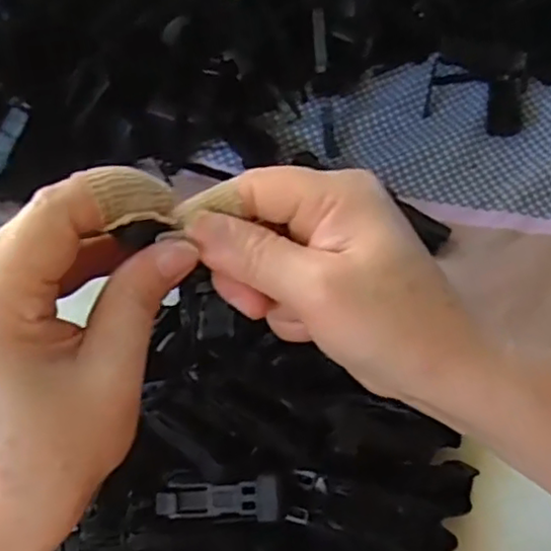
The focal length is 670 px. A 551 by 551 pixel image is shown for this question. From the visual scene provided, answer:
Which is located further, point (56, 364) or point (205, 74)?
point (205, 74)

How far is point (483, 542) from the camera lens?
0.974ft

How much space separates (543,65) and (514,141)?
2.63 inches

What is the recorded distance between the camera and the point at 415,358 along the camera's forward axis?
0.212m

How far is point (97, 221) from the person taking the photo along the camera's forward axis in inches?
7.79

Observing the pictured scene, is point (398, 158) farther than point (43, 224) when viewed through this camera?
Yes

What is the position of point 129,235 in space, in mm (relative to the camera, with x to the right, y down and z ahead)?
(-48, -13, 220)

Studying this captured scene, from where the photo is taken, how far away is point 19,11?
33.8 cm

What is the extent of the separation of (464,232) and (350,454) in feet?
0.553

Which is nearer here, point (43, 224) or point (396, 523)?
point (43, 224)

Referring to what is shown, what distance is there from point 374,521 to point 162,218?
0.448 ft

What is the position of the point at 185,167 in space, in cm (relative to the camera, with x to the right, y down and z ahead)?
(-5.4, -6.5, 40.5)

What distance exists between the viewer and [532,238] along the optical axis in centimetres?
37.2

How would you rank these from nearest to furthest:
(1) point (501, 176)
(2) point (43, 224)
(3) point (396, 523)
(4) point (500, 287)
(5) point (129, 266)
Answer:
(2) point (43, 224)
(5) point (129, 266)
(3) point (396, 523)
(4) point (500, 287)
(1) point (501, 176)

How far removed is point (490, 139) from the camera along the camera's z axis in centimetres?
41.4

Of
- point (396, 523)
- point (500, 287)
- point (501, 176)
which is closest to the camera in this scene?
point (396, 523)

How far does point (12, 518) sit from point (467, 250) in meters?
0.262

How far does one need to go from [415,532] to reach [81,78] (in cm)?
27.5

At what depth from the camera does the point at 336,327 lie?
21.4 cm

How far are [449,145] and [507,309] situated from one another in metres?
0.118

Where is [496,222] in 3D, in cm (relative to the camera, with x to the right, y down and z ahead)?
(12.6, -3.0, 38.0)

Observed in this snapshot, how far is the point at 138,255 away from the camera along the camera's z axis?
0.220 metres

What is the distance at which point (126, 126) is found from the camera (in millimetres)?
370
